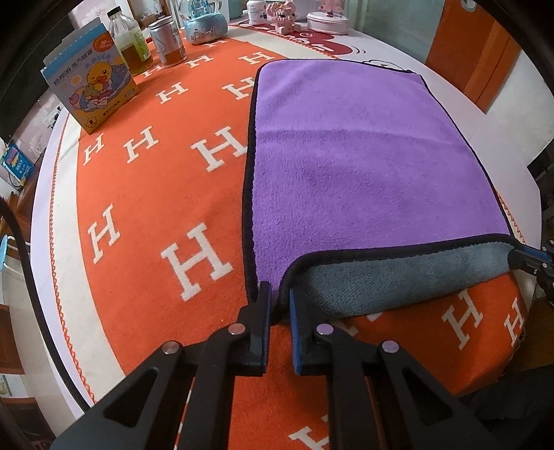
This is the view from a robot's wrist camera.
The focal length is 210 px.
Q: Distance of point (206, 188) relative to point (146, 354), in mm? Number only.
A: 148
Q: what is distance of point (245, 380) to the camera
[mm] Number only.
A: 121
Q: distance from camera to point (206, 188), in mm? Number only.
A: 172
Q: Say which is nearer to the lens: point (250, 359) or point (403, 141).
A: point (250, 359)
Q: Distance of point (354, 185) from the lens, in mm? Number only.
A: 161
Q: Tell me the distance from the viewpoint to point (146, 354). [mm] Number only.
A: 126
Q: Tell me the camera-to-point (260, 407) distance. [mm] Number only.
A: 112
